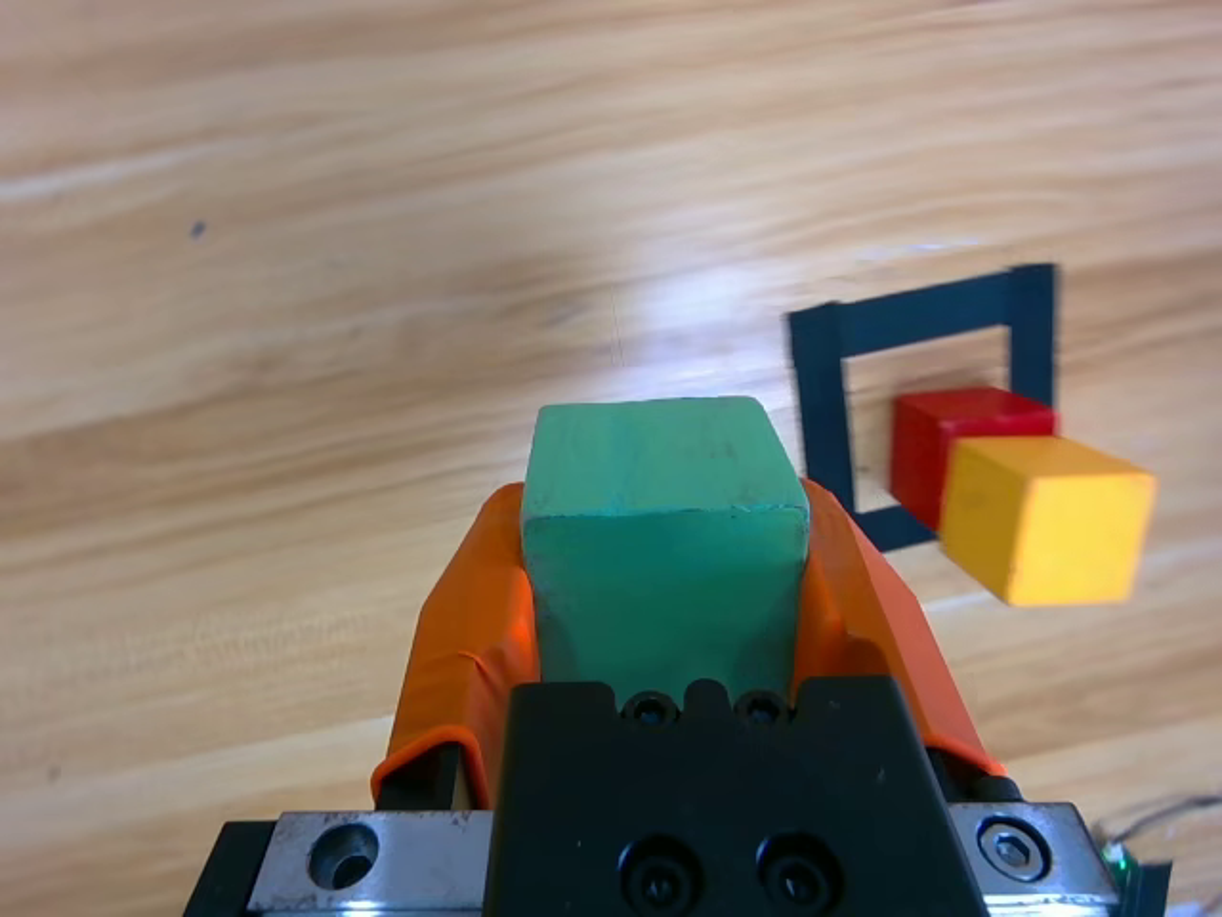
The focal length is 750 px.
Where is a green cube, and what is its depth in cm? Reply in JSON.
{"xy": [663, 545], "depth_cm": 11.2}
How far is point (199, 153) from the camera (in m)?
0.236
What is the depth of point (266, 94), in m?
0.232
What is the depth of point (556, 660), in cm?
12.2
